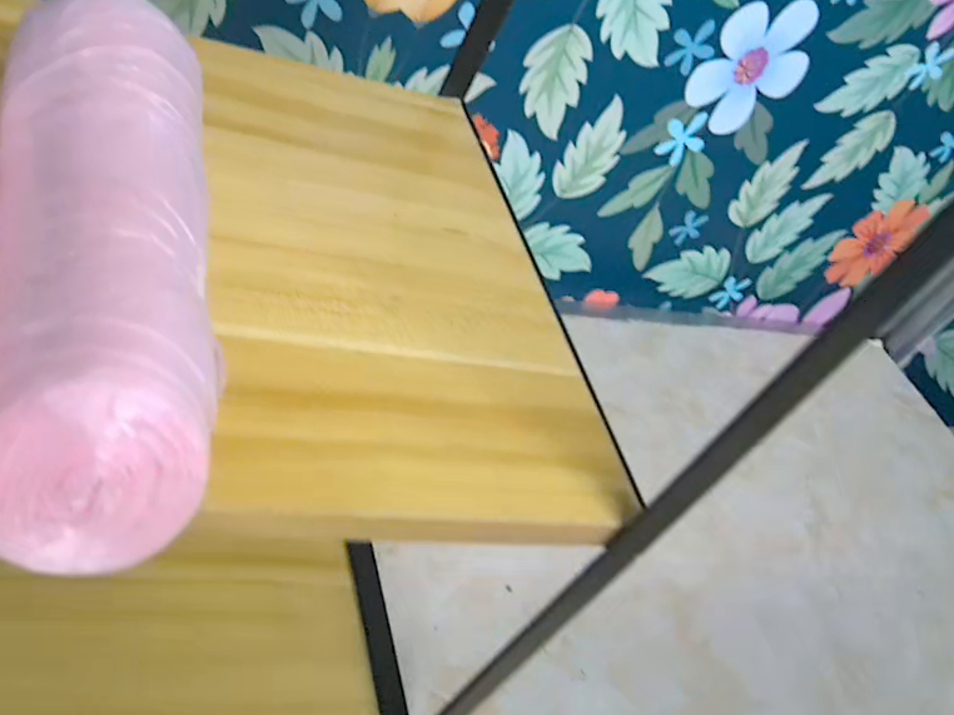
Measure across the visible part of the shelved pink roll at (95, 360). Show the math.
Actual size ~ 13.2 cm
Edge pixels: (68, 574), (143, 1)
Size in the image = sqrt((143 - 68)**2 + (574 - 1)**2) = 578 px
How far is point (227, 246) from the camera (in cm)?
25.1
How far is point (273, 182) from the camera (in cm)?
27.8
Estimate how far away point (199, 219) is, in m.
0.18
